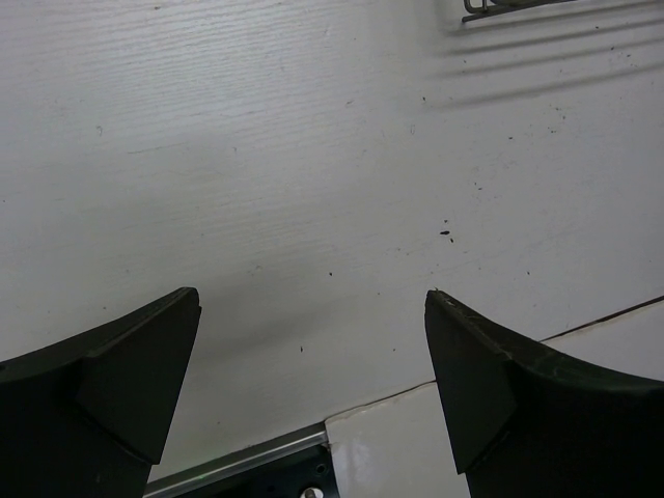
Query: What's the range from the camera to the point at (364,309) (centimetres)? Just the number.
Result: 30.2
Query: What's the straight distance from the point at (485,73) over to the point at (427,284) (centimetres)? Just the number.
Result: 15.9
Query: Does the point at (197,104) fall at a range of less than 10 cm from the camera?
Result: No.
